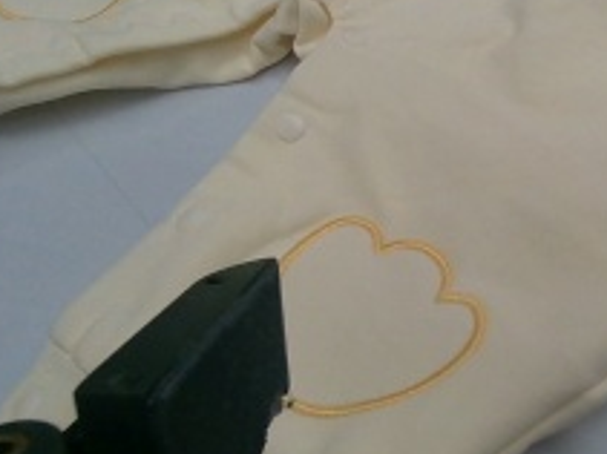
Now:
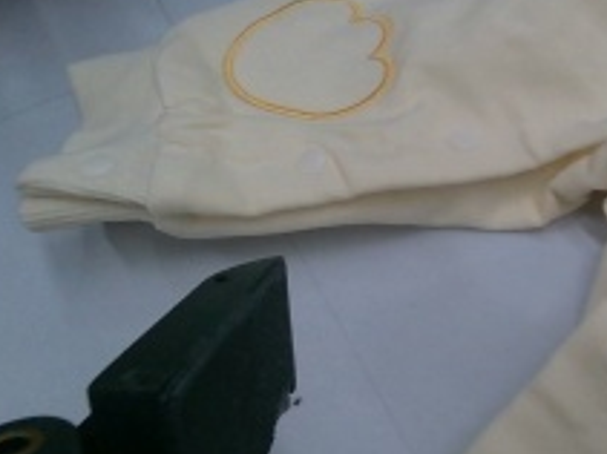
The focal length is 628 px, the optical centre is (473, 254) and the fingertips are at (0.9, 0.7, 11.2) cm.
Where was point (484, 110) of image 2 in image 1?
out of view
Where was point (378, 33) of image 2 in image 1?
out of view
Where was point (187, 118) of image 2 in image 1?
out of view
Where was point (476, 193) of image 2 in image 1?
[200, 57]
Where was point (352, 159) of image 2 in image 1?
[90, 36]
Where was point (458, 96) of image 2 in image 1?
out of view
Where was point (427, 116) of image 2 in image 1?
[155, 4]
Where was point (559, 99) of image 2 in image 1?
out of view
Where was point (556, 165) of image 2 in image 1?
[256, 24]
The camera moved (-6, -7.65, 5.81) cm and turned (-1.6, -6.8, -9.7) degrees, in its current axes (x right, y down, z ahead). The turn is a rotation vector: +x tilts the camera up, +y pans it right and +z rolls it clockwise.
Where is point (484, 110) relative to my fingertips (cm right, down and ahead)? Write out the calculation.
Same point in image 1: out of view, so can't triangulate
Estimated depth: about 18.5 cm
Right of the camera = (x - centre x) * depth / focal length = (484 - 473) * 18.5 / 628 = 0.3 cm
Down from the camera = (y - centre y) * depth / focal length = (110 - 254) * 18.5 / 628 = -4.2 cm
From the fingertips = (right, down, depth) - fingertips = (0.3, -4.2, 18.5) - (0.9, 0.7, 11.2) = (-0.6, -4.9, 7.3) cm
Between the fingers? no
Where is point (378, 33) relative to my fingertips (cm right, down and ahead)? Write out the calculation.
Same point in image 1: out of view, so can't triangulate
Estimated depth: about 21.2 cm
Right of the camera = (x - centre x) * depth / focal length = (378 - 473) * 21.2 / 628 = -3.2 cm
Down from the camera = (y - centre y) * depth / focal length = (33 - 254) * 21.2 / 628 = -7.5 cm
From the fingertips = (right, down, depth) - fingertips = (-3.2, -7.5, 21.2) - (0.9, 0.7, 11.2) = (-4.1, -8.2, 10.0) cm
Between the fingers? no
